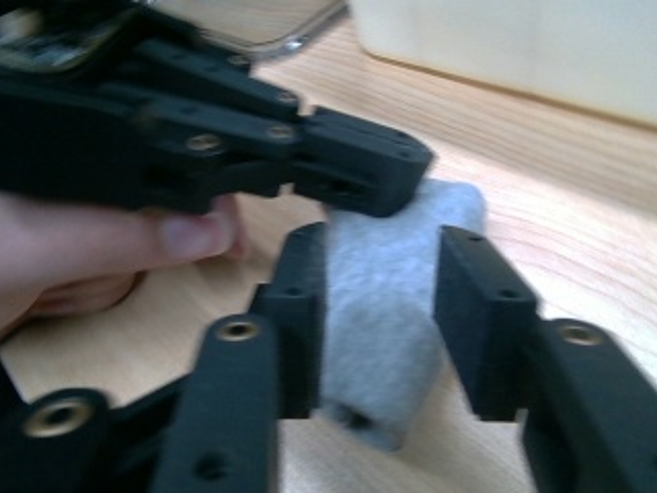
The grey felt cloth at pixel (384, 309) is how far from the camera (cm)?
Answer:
10 cm
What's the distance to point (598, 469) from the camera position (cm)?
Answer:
5 cm
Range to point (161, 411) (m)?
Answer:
0.06 m
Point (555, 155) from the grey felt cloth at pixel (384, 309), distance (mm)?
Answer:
116 mm
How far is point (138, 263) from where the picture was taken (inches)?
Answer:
5 in
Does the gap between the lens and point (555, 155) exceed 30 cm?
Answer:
no
